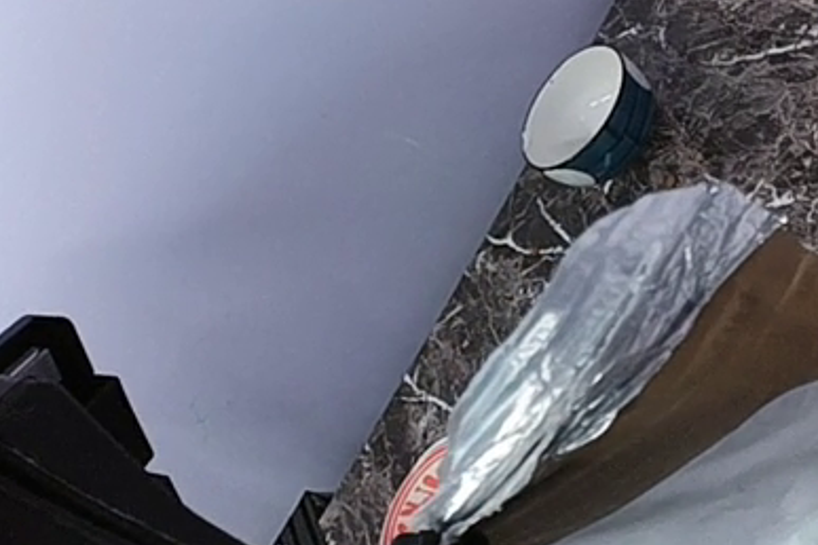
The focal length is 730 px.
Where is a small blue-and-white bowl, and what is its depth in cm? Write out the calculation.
Position in the image: (586, 129)
Opposite edges: (539, 170), (639, 70)
Size in pixels = sqrt((639 - 539)^2 + (170 - 70)^2) = 141 px
True size ≈ 10.9 cm
Distance = focal length * true size / size in pixels = 730 * 10.9 / 141 = 56.4 cm
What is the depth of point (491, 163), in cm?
73.7
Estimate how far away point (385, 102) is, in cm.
68.5
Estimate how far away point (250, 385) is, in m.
0.69
